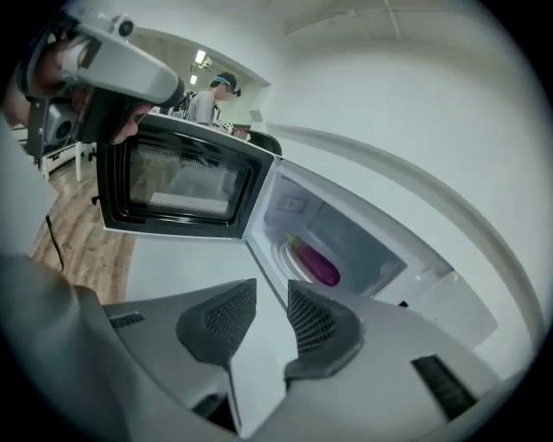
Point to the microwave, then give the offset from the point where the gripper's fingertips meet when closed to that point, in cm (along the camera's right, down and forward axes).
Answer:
(346, 245), offset (25.1, 4.4, 30.4)

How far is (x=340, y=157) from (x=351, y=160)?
0.118 meters

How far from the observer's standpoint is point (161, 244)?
9.60 inches

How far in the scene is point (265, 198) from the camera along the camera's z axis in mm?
314

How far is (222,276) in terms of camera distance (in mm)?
260

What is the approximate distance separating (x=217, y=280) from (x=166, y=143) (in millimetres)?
281

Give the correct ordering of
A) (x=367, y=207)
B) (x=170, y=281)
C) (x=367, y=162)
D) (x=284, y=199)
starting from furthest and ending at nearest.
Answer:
(x=367, y=162)
(x=284, y=199)
(x=170, y=281)
(x=367, y=207)

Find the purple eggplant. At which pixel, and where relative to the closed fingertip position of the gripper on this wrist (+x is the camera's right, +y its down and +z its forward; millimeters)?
[315,264], offset (105, 60, 188)

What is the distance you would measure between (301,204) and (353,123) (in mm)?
1170

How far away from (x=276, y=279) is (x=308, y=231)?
286 millimetres

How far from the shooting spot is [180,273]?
0.218 metres

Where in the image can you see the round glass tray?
[284, 258]

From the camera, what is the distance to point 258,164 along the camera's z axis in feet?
0.870

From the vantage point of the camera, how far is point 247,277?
0.286m

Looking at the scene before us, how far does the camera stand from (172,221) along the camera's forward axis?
25.2cm

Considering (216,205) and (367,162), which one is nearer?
(216,205)

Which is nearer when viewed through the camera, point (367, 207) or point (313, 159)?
point (367, 207)

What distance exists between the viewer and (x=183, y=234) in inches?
10.98

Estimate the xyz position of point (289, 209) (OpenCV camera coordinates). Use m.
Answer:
(0.051, -0.027, 0.435)

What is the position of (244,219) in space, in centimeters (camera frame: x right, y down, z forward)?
(-7.8, 0.6, 33.8)
